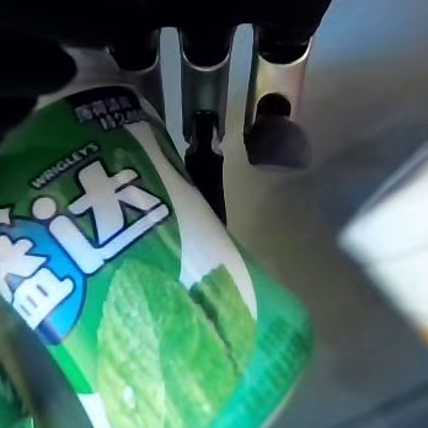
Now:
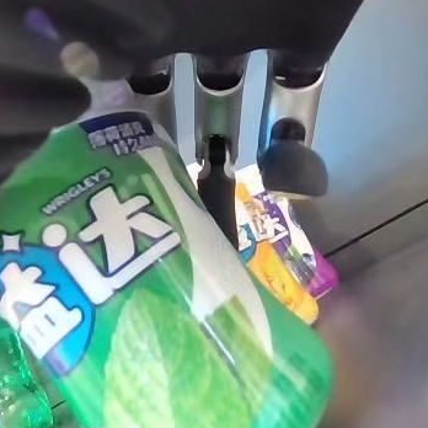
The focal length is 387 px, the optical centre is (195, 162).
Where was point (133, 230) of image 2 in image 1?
moved
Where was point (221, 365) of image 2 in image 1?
moved
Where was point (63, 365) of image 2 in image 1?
moved
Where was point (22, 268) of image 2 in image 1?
moved
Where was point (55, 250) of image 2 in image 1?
moved
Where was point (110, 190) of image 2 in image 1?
moved
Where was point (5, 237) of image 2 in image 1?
moved
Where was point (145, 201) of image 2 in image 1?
moved
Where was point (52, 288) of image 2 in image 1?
moved
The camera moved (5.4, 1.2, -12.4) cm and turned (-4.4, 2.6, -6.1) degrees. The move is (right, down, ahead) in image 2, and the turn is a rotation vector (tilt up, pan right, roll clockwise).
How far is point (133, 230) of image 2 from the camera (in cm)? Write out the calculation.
Match in image 1: it moved, so can't triangulate
Depth ~ 9.7 cm
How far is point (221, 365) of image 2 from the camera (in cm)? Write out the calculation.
Match in image 1: it moved, so can't triangulate
Depth ~ 8.7 cm
